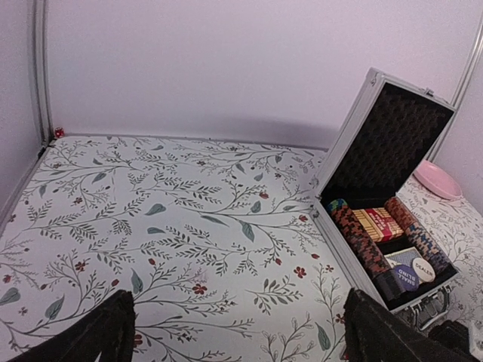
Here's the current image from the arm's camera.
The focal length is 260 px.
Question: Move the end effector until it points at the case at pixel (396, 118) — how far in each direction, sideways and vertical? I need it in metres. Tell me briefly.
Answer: Go 0.222 m right and 0.028 m up.

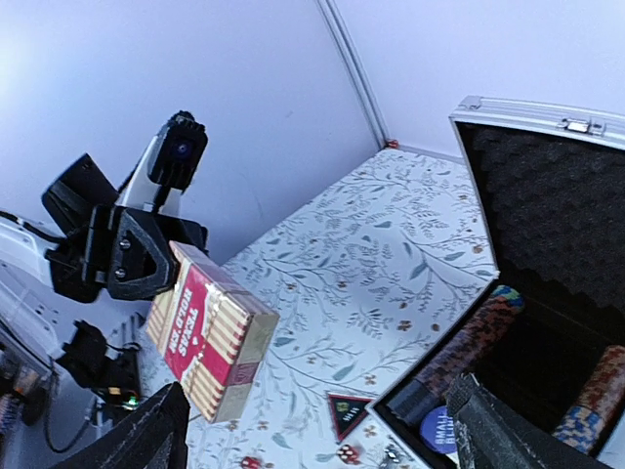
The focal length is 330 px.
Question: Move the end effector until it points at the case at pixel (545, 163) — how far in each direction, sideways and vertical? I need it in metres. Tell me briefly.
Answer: Go 0.164 m right and 0.049 m up.

